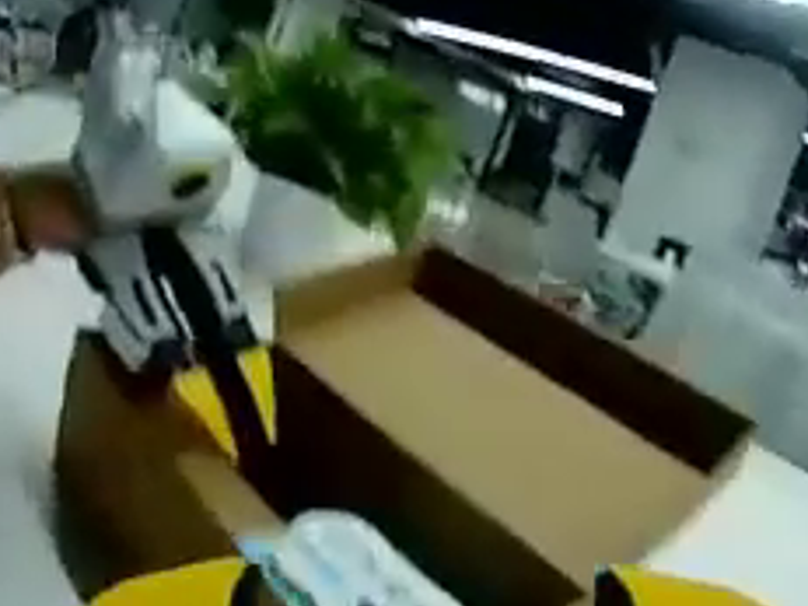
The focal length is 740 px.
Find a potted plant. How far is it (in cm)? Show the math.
Position in the image: (348, 141)
Edges: (258, 165), (449, 139)
Size in the image = √((449 - 258)² + (165 - 139)²) = 193 px
Real size ≈ 26.2 cm
Depth = focal length · real size / size in the image = 740 · 26.2 / 193 = 100.5 cm
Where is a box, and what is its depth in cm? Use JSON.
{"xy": [508, 439], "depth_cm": 43.6}
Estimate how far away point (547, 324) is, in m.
0.522
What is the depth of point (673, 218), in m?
5.660
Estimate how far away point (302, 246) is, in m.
0.992
